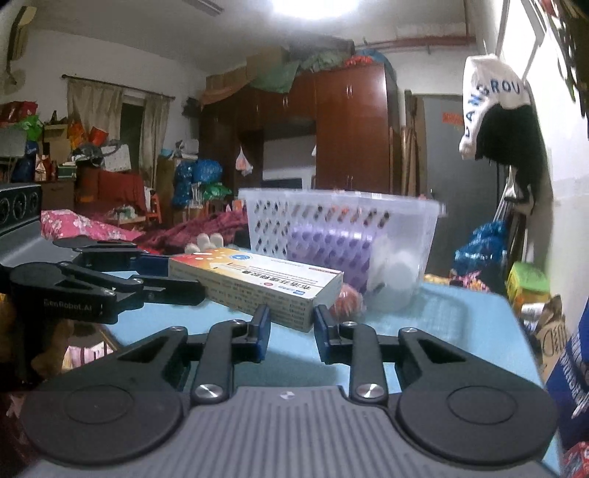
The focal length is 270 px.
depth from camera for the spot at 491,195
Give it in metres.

2.136 metres, roughly.

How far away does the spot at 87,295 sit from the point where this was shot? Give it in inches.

About 4.8 inches from the camera.

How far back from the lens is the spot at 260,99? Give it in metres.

3.025 metres or so.

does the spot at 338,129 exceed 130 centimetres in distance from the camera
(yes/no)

yes

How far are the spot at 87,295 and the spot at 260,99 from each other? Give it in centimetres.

roughly 344.1 centimetres

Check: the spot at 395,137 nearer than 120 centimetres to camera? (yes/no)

no

